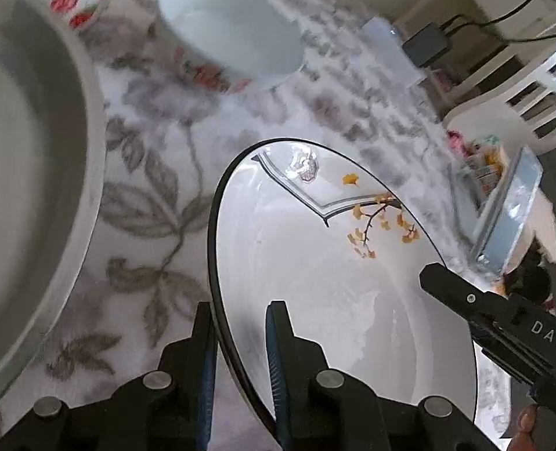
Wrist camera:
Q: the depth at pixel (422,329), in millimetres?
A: 203 millimetres
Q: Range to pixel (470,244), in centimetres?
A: 40.0 centimetres
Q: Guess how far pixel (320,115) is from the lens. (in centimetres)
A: 31.0 centimetres
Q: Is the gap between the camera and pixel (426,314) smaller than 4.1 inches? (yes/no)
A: no
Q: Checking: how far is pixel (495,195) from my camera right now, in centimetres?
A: 36.8 centimetres
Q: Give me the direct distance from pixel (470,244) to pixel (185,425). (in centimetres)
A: 42.4 centimetres
